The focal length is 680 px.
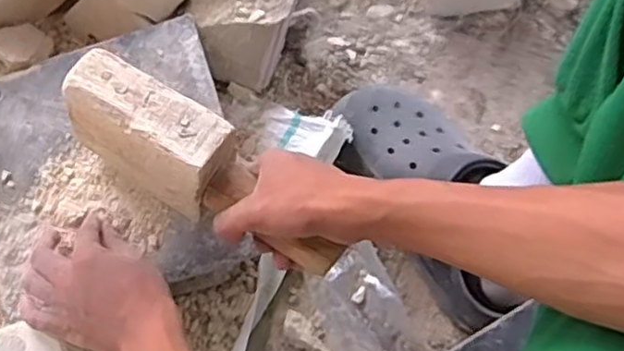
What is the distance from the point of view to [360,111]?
2.212ft

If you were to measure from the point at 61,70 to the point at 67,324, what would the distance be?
0.253 meters

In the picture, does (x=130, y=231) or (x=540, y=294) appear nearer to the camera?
(x=540, y=294)

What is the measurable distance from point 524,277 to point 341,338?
287 millimetres

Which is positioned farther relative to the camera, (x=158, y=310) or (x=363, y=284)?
(x=363, y=284)

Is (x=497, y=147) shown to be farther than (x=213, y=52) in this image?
Yes

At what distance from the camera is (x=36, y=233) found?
23.13 inches

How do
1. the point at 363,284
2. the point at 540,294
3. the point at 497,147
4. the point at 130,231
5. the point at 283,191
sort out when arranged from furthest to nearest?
the point at 497,147 → the point at 363,284 → the point at 130,231 → the point at 283,191 → the point at 540,294

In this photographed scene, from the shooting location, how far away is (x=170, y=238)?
597 millimetres

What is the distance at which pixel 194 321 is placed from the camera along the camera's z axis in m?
0.615

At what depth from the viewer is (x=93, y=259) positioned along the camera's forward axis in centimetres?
50.6

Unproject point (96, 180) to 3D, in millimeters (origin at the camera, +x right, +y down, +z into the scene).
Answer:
(-198, 5, 603)

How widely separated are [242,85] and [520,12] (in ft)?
1.064

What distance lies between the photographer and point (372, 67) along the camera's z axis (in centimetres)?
76.4

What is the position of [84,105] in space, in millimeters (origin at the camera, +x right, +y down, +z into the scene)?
(-179, -55, 515)

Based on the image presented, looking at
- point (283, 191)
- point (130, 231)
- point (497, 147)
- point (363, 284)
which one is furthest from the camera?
point (497, 147)

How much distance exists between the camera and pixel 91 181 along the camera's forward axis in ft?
1.980

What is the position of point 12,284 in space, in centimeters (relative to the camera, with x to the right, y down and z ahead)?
(-26.7, 9.7, 57.4)

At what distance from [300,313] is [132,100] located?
0.281 meters

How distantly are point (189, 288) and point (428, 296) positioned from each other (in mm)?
234

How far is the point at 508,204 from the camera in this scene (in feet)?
1.376

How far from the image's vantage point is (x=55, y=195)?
59.7 cm

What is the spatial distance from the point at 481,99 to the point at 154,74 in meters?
0.356
